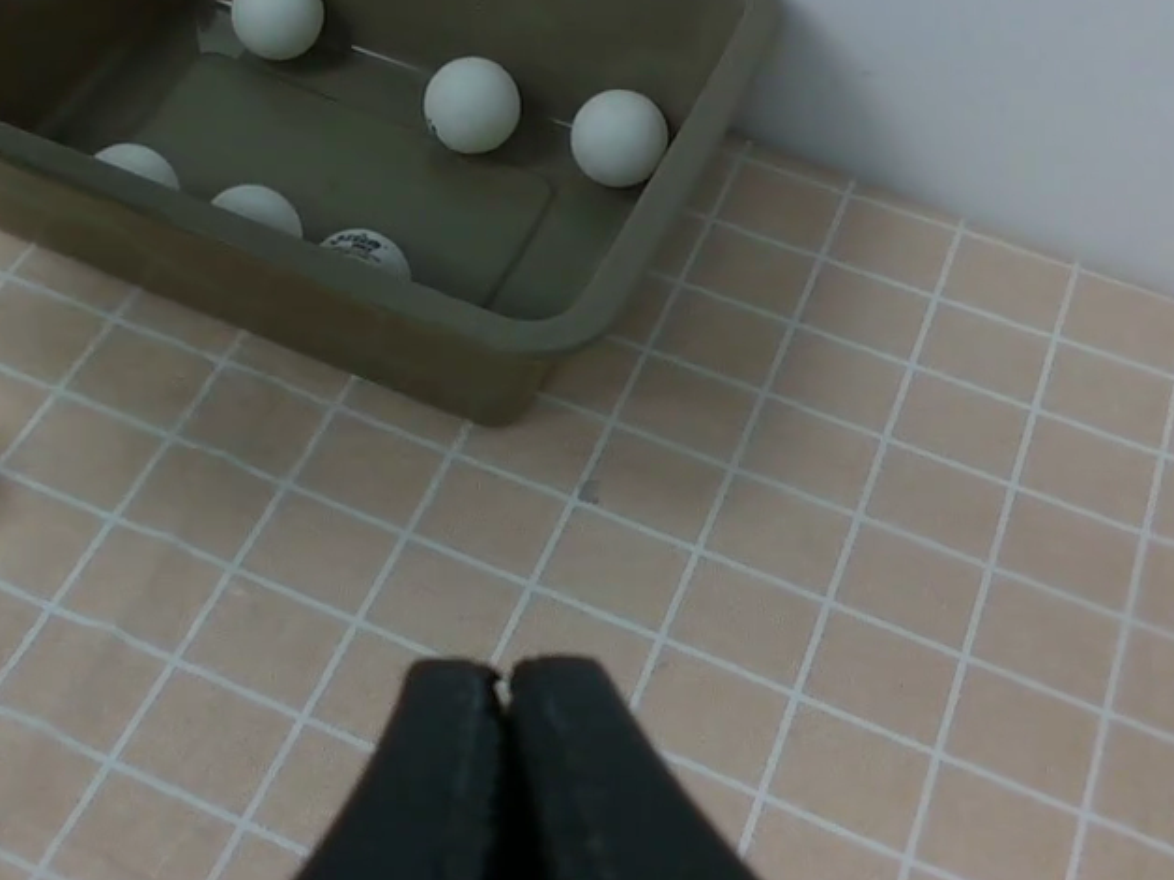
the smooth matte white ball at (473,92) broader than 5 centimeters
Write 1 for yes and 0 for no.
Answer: 0
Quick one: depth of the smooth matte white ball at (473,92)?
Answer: 69.5 centimeters
